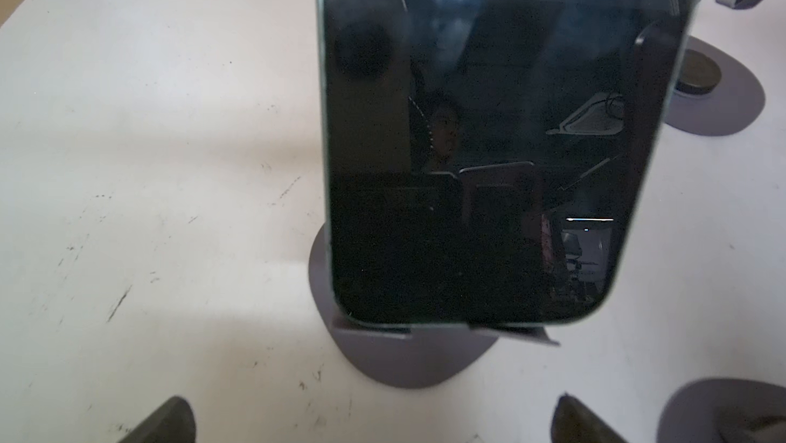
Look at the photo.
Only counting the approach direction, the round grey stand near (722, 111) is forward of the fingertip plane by 14.2 cm.
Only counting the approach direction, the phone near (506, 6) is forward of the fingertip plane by 1.2 cm.
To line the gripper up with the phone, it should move 2.5 cm right and 8.9 cm up.
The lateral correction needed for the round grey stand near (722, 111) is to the right.
